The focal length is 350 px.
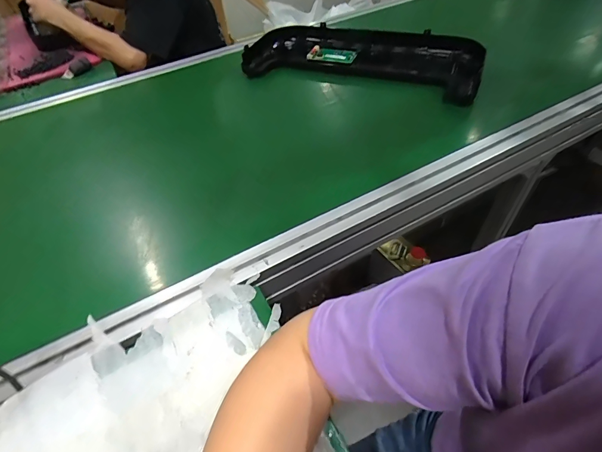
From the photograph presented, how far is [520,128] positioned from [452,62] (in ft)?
0.880

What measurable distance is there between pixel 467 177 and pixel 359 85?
0.338m

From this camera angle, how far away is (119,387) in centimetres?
33.4

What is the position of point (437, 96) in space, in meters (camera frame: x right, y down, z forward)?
(0.274, -0.261, 0.699)

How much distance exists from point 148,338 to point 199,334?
0.177 ft

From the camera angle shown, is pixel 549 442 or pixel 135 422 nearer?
pixel 549 442

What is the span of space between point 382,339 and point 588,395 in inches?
4.00

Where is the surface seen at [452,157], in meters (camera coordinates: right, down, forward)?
(0.233, -0.106, 0.536)

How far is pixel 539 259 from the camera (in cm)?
17.1

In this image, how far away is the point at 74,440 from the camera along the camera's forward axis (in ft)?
1.009

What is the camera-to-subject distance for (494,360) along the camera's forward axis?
0.582ft

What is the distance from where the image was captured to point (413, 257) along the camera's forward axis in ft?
3.447

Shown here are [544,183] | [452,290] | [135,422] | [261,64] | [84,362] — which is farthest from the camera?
[544,183]

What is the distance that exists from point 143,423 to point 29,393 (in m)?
0.122

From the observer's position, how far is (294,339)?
0.274m

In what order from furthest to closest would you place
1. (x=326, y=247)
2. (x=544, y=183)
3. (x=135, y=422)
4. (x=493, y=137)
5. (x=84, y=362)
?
(x=544, y=183) > (x=493, y=137) > (x=326, y=247) > (x=84, y=362) > (x=135, y=422)

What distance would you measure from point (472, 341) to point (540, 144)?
0.528m

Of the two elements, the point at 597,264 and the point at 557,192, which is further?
the point at 557,192

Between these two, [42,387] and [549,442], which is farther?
[42,387]

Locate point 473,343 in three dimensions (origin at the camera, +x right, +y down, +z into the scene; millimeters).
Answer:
(93, 63, 187)

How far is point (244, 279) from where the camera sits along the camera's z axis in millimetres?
416

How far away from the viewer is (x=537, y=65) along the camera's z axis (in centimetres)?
75.6

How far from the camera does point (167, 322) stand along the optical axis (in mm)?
380
